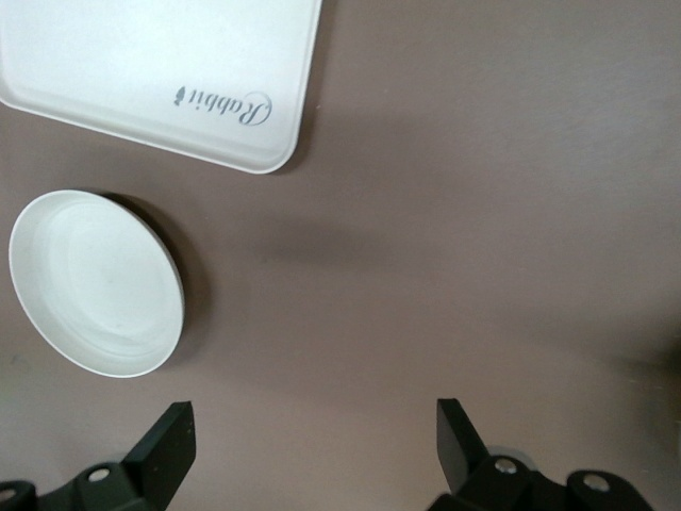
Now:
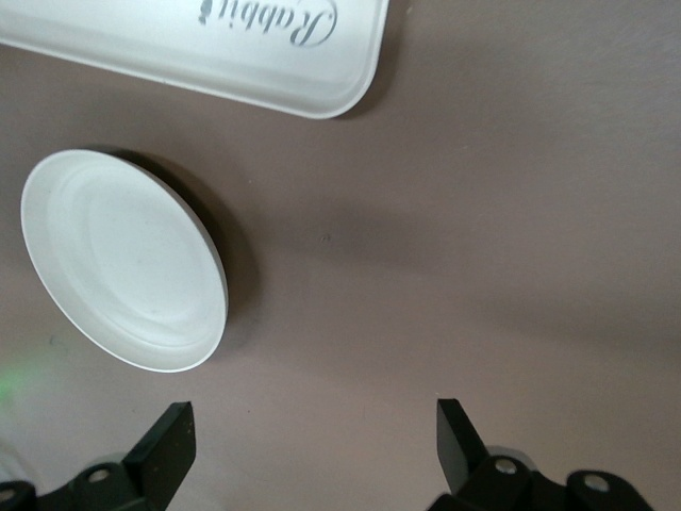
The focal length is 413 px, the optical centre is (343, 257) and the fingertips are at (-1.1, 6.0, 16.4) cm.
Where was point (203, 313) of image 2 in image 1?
[162, 325]
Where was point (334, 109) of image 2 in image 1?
[270, 167]
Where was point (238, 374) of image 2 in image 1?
[190, 379]
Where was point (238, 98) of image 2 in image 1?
[200, 157]
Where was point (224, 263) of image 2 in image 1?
[183, 281]
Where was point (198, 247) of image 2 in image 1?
[161, 267]
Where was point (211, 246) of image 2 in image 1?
[173, 266]
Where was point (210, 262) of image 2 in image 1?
[171, 280]
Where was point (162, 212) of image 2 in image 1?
[133, 239]
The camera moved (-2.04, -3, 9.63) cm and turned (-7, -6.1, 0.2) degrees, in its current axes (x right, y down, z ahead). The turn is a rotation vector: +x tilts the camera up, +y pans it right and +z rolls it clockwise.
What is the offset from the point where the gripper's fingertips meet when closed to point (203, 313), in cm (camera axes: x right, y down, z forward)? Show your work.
Same point in image 1: (162, 325)
Lens distortion: small
Corrected for the turn = (162, 325) rotated by (7, 6.1, -0.2) degrees = (214, 273)
Parallax in y = 273 - 313 = -40 px
Pixels from centre = 273 - 257 = 16 px
Depth = (focal length × move down - pixels from centre × move ahead) / parallax = (413 × (-3) - 16 × 9.63) / (-40) = (-1239 - 154.08) / (-40) = -1393.08 / (-40) = 34.8 cm
Right of the camera = (x - centre x) × depth / focal length = (203 - 343) × 34.8 / 413 = -11.8 cm
Down from the camera = (y - centre y) × depth / focal length = (313 - 257) × 34.8 / 413 = 4.7 cm
From the fingertips = (right, down, depth) - fingertips = (-11.8, 4.7, 34.8) - (-1.1, 6.0, 16.4) = (-10.7, -1.3, 18.4) cm
Between the fingers? no
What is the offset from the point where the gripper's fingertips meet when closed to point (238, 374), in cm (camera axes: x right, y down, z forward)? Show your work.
Same point in image 1: (190, 379)
Lens distortion: small
Corrected for the turn = (190, 379) rotated by (7, 6.1, -0.2) degrees = (242, 323)
Parallax in y = 323 - 374 = -51 px
Pixels from centre = 323 - 257 = 66 px
Depth = (focal length × move down - pixels from centre × move ahead) / parallax = (413 × (-3) - 66 × 9.63) / (-51) = (-1239 - 635.58) / (-51) = -1874.58 / (-51) = 36.8 cm
Right of the camera = (x - centre x) × depth / focal length = (238 - 343) × 36.8 / 413 = -9.4 cm
Down from the camera = (y - centre y) × depth / focal length = (374 - 257) × 36.8 / 413 = 10.4 cm
From the fingertips = (right, down, depth) - fingertips = (-9.4, 10.4, 36.8) - (-1.1, 6.0, 16.4) = (-8.3, 4.4, 20.4) cm
Between the fingers? no
